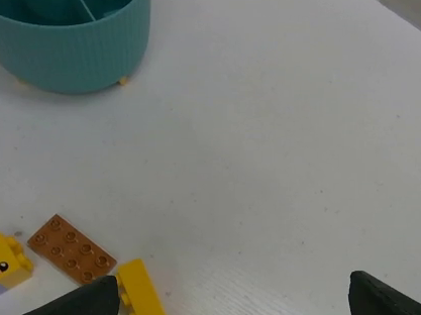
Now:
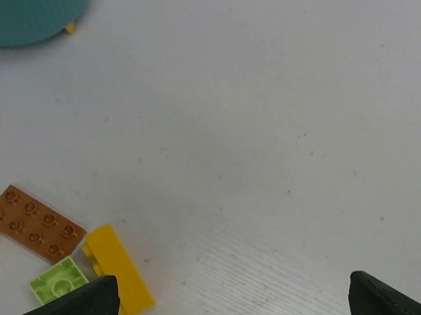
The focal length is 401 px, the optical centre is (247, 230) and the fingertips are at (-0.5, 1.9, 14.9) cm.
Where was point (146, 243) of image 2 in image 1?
[169, 278]
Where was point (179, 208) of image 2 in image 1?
[201, 248]
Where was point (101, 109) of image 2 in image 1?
[141, 153]
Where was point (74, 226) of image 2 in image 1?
[107, 257]
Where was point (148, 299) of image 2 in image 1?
out of view
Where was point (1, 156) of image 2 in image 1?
[50, 188]
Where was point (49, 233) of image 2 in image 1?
[85, 261]
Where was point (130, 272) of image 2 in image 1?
[153, 303]
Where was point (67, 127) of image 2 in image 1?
[110, 167]
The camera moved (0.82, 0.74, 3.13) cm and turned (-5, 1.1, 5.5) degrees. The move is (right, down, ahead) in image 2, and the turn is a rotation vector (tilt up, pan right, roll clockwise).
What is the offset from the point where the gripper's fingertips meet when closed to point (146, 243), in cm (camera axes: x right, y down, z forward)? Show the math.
Match in image 1: (169, 278)
Lens distortion: small
With the camera's turn undone = (169, 278) rotated by (5, -1.1, -5.5) degrees = (165, 251)
Shift in x = 165 − 146 = 19 px
Pixels from centre = 165 − 247 = -82 px
Depth = (focal length × move right − pixels from centre × move ahead) ÷ shift = (401 × 0.82 − (-82) × 3.13) ÷ 19 = (328.82 − (-256.66)) ÷ 19 = 585.48 ÷ 19 = 30.8 cm
Right of the camera = (x − centre x) × depth ÷ focal length = (146 − 247) × 30.8 ÷ 401 = -7.8 cm
Down from the camera = (y − centre y) × depth ÷ focal length = (243 − 230) × 30.8 ÷ 401 = 1.0 cm
Offset = (right, down, depth) − fingertips = (-7.8, 1.0, 30.8) − (-0.5, 1.9, 14.9) = (-7.3, -0.9, 15.9) cm
Would closing now pinch that exact spot? no
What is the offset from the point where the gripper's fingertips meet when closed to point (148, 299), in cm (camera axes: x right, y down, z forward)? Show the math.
Match in image 1: out of view, so can't triangulate
Estimated depth ≈ 26.3 cm
Right of the camera = (x − centre x) × depth ÷ focal length = (148 − 247) × 26.3 ÷ 401 = -6.5 cm
Down from the camera = (y − centre y) × depth ÷ focal length = (299 − 230) × 26.3 ÷ 401 = 4.5 cm
Offset = (right, down, depth) − fingertips = (-6.5, 4.5, 26.3) − (-0.5, 1.9, 14.9) = (-6.0, 2.6, 11.4) cm
Would closing now pinch that exact spot? no
